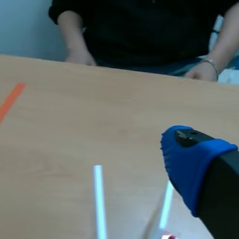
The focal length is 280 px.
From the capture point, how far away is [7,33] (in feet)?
3.309

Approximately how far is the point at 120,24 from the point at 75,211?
0.579 metres

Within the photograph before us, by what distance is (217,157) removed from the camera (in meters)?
0.090

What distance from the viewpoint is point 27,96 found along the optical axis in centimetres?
53.2

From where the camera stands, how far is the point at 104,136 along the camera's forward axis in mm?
474

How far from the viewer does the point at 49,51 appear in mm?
1103

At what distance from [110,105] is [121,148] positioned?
107 millimetres

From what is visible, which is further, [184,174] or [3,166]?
[3,166]

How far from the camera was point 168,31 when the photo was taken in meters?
0.786

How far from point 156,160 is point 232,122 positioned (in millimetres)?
176

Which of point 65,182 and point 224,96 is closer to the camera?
point 65,182

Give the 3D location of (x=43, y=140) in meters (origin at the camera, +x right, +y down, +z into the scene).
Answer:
(-0.128, 0.035, 0.455)

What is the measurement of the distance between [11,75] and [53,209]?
0.335 metres

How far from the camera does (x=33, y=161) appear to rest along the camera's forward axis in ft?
1.382

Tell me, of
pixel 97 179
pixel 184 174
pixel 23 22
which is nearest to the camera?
pixel 184 174

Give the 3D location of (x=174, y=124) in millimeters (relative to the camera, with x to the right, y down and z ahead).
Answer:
(97, 9, 509)

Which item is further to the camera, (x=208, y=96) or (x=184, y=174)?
(x=208, y=96)

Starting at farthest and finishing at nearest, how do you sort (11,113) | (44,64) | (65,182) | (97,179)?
(44,64)
(11,113)
(65,182)
(97,179)

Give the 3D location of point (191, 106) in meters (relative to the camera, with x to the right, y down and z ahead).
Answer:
(0.136, -0.023, 0.547)

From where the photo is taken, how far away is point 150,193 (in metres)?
0.400

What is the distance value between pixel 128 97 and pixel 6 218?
1.038 ft

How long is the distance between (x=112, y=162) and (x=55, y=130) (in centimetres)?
11.6

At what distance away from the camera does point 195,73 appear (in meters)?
0.715
